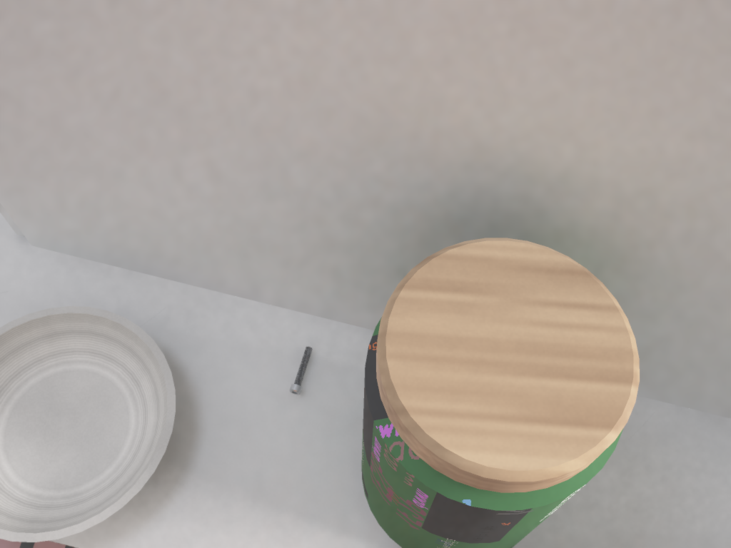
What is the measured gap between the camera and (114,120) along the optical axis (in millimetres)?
236

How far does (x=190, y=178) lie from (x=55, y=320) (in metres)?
0.096

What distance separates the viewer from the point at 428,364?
0.596 ft

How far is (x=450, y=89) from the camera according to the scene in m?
0.186

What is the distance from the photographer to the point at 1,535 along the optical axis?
26.3cm

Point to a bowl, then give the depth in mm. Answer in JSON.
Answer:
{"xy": [77, 419], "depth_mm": 299}

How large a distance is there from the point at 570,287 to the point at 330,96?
7.8 cm

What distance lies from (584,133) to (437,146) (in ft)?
0.128

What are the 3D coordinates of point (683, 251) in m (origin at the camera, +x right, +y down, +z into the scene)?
(0.090, -0.006, 0.218)

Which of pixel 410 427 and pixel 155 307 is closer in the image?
pixel 410 427

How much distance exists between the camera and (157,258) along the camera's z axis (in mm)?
317

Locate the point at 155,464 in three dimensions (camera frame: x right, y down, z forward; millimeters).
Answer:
(-75, 68, 275)

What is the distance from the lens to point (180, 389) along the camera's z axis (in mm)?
309

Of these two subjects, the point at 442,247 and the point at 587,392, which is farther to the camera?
the point at 442,247

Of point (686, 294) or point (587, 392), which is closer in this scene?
point (587, 392)

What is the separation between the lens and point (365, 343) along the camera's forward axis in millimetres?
320

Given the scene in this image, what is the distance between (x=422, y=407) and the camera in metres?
0.177

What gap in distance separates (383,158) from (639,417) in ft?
0.537
